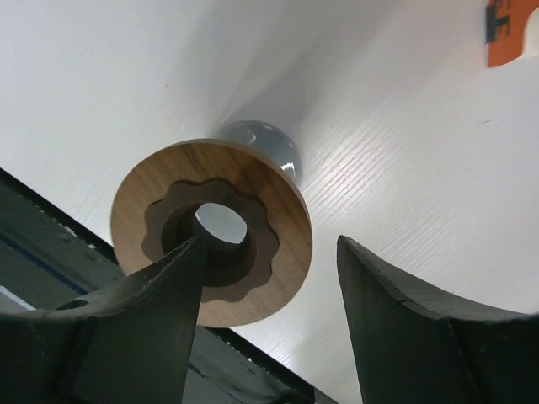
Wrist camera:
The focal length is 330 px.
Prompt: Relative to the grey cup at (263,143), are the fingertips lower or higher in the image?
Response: lower

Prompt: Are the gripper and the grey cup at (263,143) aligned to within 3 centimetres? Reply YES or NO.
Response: NO

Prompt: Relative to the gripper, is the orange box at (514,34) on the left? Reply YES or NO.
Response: NO

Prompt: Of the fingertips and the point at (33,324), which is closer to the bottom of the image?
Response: the point at (33,324)

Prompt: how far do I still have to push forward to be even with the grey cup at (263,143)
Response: 13.2 centimetres

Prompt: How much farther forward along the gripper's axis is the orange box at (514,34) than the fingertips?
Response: 12.9 centimetres

